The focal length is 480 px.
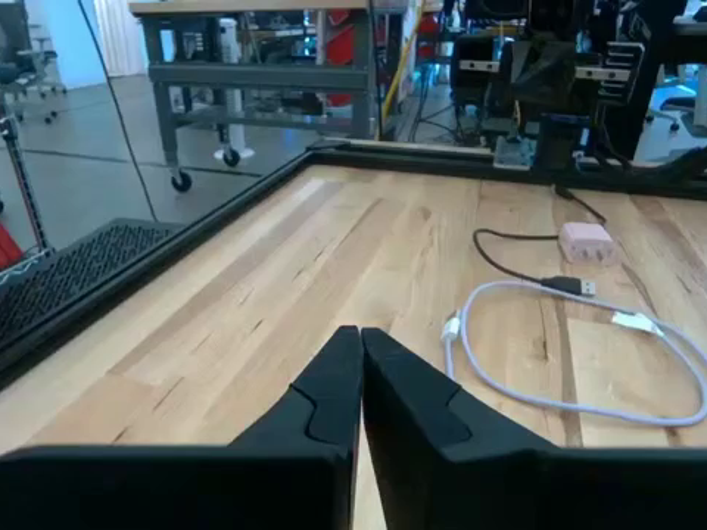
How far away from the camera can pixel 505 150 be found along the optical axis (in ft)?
2.25

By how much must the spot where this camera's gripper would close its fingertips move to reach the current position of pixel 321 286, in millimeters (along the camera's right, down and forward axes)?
(-30, -2, 305)

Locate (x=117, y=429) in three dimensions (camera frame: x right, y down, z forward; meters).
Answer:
(-0.147, 0.102, 0.284)

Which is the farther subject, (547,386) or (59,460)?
(547,386)

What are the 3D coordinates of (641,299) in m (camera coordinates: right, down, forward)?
(0.229, 0.028, 0.395)

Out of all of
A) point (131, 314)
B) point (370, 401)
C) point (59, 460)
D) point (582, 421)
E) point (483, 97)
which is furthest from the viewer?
point (483, 97)

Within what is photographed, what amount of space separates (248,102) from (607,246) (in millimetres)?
3032

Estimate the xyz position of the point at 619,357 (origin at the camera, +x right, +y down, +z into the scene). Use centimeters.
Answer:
(18.0, 6.3, 33.5)

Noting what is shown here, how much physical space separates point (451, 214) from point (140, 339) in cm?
35.7

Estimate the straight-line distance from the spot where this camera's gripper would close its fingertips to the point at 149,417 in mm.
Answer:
240

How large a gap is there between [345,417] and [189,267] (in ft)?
1.35

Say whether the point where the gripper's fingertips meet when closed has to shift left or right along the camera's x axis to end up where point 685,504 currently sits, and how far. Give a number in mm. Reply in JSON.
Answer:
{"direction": "right", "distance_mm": 23}

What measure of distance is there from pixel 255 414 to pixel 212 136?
3687 mm

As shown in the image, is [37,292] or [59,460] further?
[37,292]

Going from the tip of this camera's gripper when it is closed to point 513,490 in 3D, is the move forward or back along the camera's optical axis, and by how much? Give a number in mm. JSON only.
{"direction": "back", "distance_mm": 66}

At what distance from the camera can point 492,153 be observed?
70.1 centimetres

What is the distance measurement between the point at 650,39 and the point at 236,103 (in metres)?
2.92

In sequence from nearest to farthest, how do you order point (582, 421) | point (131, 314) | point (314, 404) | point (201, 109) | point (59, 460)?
point (59, 460), point (314, 404), point (582, 421), point (131, 314), point (201, 109)

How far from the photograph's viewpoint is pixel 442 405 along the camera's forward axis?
0.228 ft

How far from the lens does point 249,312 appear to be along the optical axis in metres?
0.39

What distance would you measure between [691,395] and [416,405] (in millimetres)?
314

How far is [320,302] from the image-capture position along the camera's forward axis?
15.48 inches

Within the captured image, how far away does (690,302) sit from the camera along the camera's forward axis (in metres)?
0.39

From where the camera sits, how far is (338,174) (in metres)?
0.68

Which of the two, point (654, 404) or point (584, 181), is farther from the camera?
point (584, 181)

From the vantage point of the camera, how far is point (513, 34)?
0.57 meters

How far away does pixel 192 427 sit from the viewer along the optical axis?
0.29m
